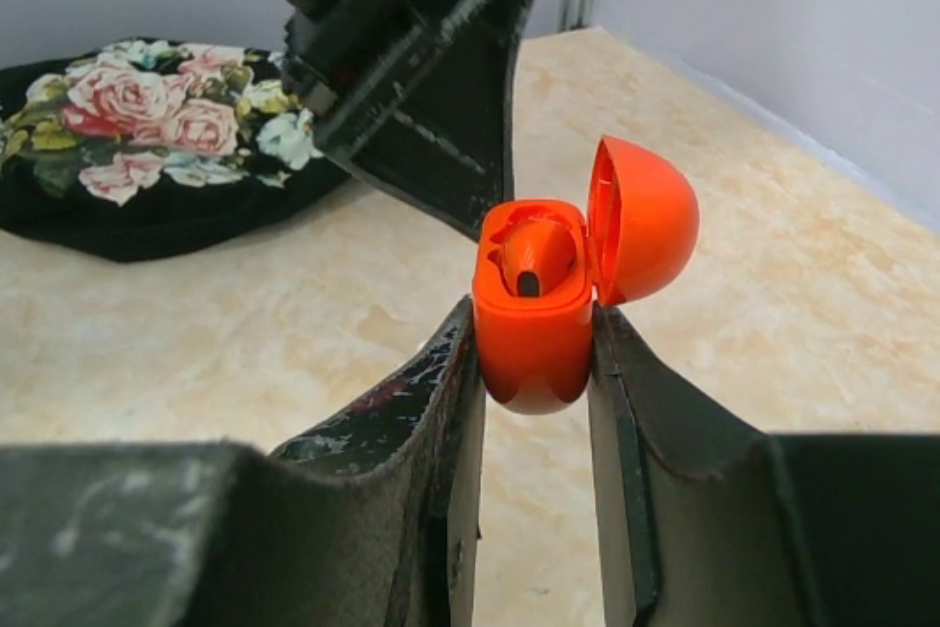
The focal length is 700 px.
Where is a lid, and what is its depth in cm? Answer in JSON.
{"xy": [640, 202], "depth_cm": 11.4}
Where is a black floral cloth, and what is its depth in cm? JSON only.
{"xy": [145, 149], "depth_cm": 49.2}
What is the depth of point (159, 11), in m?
0.618
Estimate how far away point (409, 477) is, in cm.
6.7
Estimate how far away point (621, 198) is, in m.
0.113
